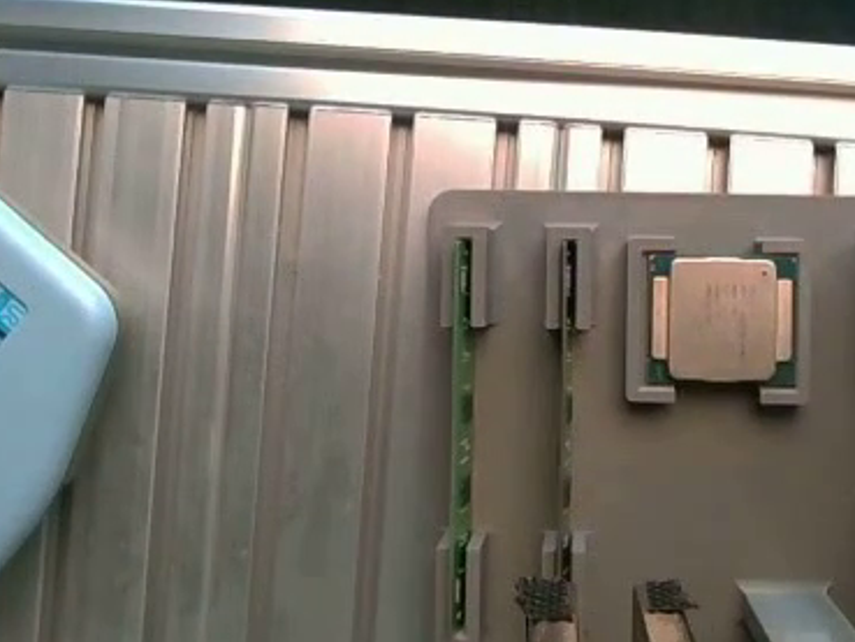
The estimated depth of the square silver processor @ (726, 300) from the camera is 320 mm.
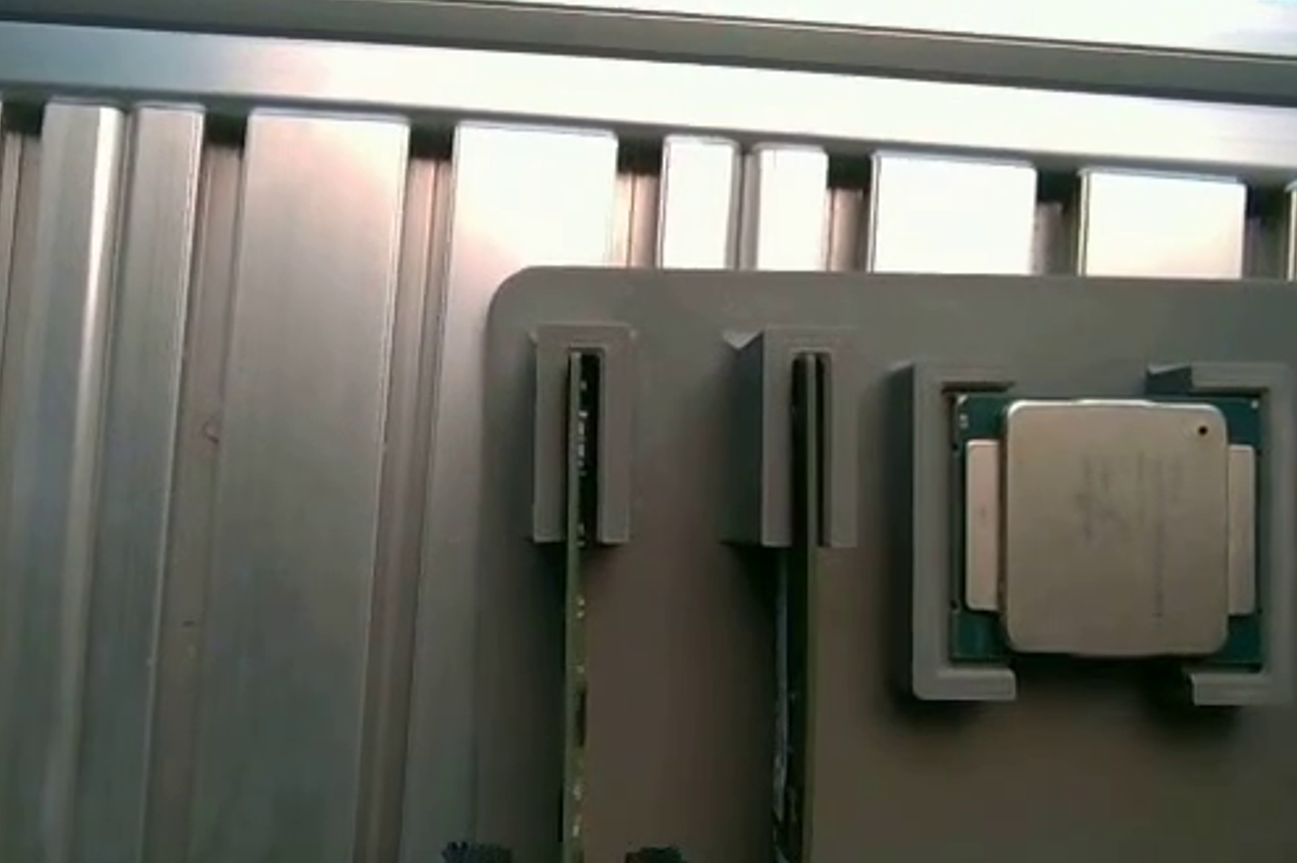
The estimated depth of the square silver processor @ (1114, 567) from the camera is 171 mm.
